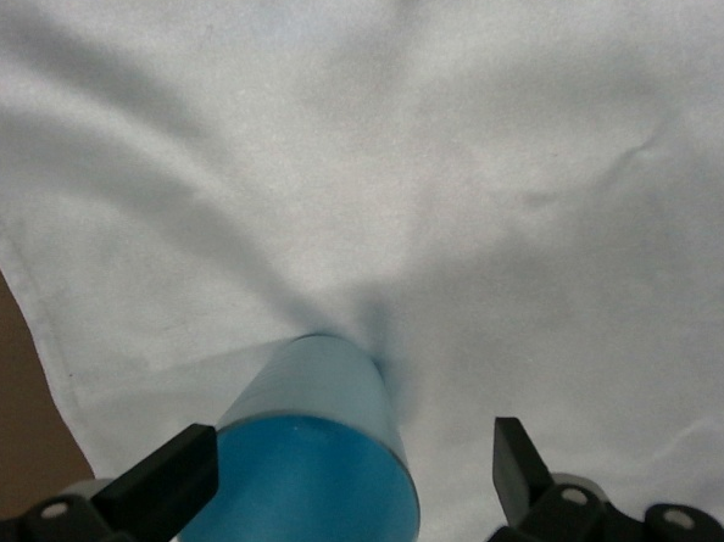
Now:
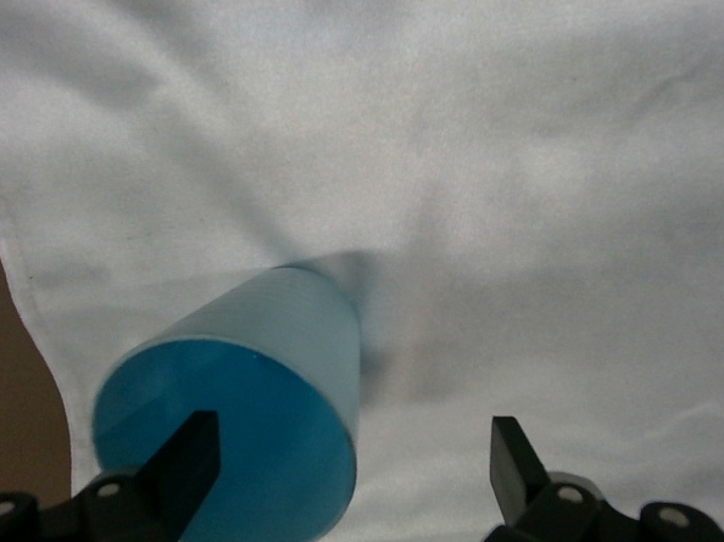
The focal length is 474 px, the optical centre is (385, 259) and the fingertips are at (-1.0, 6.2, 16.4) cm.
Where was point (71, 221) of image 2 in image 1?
[108, 318]
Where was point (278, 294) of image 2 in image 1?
[310, 358]
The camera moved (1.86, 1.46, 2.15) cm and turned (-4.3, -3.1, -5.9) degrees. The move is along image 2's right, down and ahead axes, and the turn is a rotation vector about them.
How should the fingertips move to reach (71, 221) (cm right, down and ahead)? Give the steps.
Match in image 1: (108, 318)
Lens distortion: small
Without the rotation = (108, 318) rotated by (4.3, 3.1, 5.9) degrees = (140, 255)
Parallax in x = 140 - 71 = 69 px
Pixels from centre = 140 - 385 = -245 px
Depth = (focal length * move right - pixels from centre * move ahead) / parallax = (474 * 1.86 - (-245) * 2.15) / 69 = (881.64 - (-526.75)) / 69 = 1408.39 / 69 = 20.4 cm
Right of the camera ~ -13.7 cm
Down from the camera ~ -1.7 cm
From the fingertips = (right, down, depth) - fingertips = (-13.7, -1.7, 20.4) - (-1.0, 6.2, 16.4) = (-12.7, -7.9, 4.0) cm
Between the fingers? no
